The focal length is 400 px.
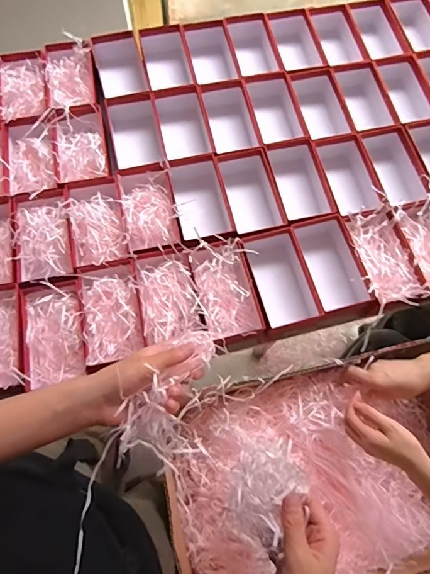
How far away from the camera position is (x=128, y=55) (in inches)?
32.49

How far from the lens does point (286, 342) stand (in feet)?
4.55

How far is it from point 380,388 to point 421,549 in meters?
0.27

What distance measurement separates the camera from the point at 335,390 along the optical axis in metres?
0.67

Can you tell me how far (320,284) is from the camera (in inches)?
27.12

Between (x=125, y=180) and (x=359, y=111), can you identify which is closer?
(x=125, y=180)

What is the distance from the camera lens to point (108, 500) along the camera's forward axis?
0.48 m

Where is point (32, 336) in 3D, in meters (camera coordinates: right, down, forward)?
(-0.275, 0.074, 0.608)

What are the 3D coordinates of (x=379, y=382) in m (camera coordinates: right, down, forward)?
(0.253, 0.148, 0.623)

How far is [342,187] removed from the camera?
2.544ft

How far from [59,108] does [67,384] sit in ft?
1.87

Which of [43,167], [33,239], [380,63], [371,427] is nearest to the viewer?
[371,427]

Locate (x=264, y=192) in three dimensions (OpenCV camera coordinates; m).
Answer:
(0.095, -0.178, 0.767)

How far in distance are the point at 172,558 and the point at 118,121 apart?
2.408 feet

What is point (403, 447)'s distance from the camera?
1.833 feet

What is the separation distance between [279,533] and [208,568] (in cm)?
35.3

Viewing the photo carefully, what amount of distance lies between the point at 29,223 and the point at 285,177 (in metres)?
0.46

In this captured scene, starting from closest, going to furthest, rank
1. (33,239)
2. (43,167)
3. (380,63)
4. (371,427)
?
(371,427) < (33,239) < (43,167) < (380,63)

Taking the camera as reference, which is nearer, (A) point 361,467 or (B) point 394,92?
(A) point 361,467

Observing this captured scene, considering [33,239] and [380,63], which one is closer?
[33,239]

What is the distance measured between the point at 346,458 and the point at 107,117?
71.8 cm

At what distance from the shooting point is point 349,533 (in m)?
0.63

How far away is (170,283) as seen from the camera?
24.88 inches
